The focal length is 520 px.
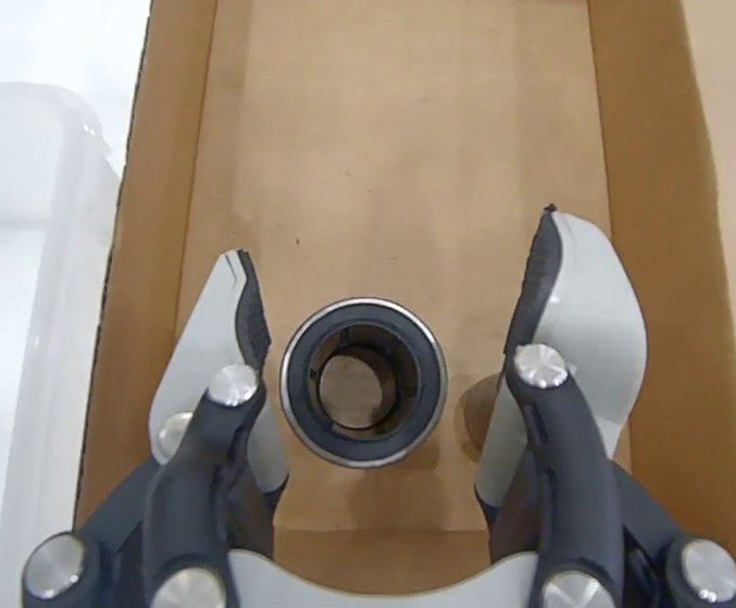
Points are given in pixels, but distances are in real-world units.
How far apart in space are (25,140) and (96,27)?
0.133 metres

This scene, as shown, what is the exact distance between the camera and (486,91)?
255 millimetres

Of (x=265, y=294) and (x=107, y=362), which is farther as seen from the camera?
(x=265, y=294)

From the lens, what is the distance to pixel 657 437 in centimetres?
21.2

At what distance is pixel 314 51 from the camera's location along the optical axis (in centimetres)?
25.6

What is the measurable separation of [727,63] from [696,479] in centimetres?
17.2

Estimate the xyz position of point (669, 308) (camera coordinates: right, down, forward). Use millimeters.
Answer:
(123, 2, 205)

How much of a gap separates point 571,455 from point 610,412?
24mm

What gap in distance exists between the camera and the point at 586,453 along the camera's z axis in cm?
7.5

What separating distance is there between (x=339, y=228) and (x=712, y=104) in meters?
0.167

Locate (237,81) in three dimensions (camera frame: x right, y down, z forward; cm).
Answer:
(-6.6, -11.0, 25.3)

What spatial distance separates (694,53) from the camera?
18.9 cm

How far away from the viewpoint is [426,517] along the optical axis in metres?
0.224

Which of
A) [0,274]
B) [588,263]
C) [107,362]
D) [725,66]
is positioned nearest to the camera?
[588,263]

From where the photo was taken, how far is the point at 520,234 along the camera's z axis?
0.245m

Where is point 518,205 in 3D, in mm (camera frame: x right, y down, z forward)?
(72, -48, 247)

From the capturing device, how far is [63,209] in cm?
14.6

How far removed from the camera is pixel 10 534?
133 millimetres

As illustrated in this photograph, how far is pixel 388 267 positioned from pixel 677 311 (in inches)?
4.91

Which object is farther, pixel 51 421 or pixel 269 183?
pixel 269 183

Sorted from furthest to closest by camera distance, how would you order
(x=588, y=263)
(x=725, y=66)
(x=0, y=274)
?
(x=0, y=274)
(x=725, y=66)
(x=588, y=263)

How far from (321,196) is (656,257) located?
0.504ft

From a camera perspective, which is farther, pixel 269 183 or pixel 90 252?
pixel 269 183
